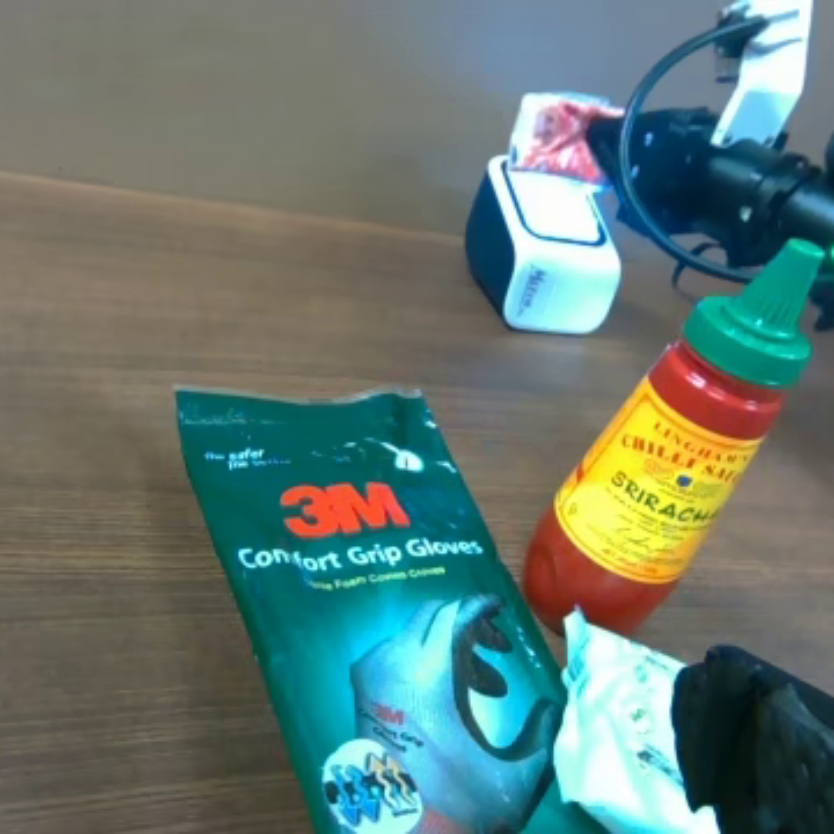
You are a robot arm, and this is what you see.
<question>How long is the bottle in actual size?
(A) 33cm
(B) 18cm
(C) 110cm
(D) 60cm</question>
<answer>(B) 18cm</answer>
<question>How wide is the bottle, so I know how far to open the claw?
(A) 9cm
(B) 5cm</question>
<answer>(B) 5cm</answer>
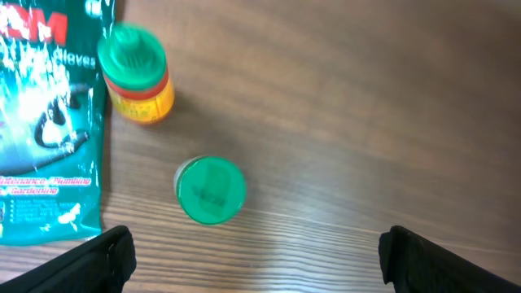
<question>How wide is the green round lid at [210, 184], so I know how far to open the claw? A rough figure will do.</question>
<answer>6cm</answer>
